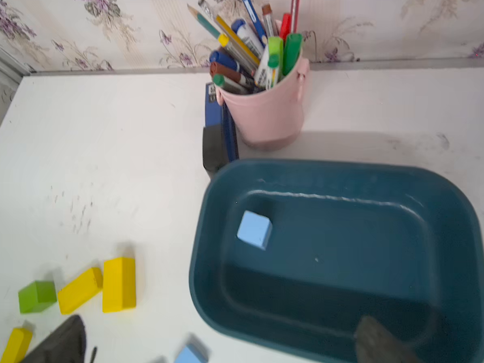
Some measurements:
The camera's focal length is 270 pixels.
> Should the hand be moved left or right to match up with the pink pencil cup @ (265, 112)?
Right.
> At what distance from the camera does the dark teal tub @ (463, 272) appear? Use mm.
229 mm.
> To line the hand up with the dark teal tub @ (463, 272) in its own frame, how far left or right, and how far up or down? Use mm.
201 mm right, 81 mm down.
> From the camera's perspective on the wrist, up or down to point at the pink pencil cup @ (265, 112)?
Up.
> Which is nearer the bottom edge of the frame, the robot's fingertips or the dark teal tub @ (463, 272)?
The robot's fingertips.
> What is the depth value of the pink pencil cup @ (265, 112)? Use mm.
295 mm.
